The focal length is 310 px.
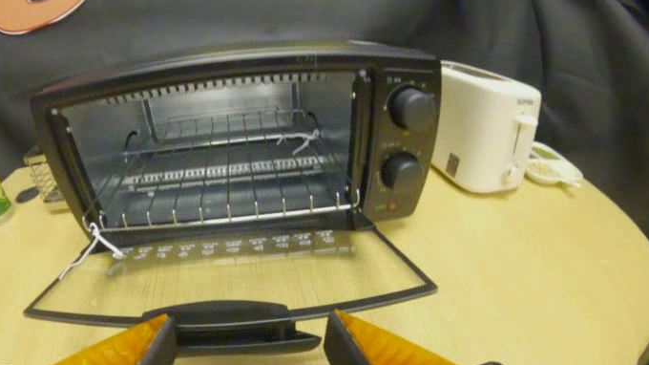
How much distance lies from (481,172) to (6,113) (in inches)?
33.91

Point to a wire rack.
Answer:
(227, 195)

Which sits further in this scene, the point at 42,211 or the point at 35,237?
the point at 42,211

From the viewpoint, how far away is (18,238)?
0.249 metres

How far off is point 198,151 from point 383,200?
0.777 ft

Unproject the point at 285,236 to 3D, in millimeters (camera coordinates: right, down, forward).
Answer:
(-37, 60, 299)

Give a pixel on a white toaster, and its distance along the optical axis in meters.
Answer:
(485, 126), 0.327 meters

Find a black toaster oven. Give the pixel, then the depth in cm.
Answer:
(241,134), 41.5 cm

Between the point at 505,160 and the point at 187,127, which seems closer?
the point at 505,160

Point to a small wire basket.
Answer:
[43,177]

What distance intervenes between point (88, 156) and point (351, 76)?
0.229 m

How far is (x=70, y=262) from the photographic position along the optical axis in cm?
23.2

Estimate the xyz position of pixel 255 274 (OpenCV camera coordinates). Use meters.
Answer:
(-0.057, 0.090, 0.251)

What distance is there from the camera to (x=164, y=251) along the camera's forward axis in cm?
26.4

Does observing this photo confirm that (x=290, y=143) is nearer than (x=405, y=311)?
No

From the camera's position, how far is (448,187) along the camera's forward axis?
400 millimetres

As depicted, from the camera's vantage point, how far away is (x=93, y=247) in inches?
8.53

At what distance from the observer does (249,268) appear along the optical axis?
0.844 feet

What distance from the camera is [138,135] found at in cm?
34.4

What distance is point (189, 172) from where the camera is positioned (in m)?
0.319

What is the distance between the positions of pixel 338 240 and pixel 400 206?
70 mm
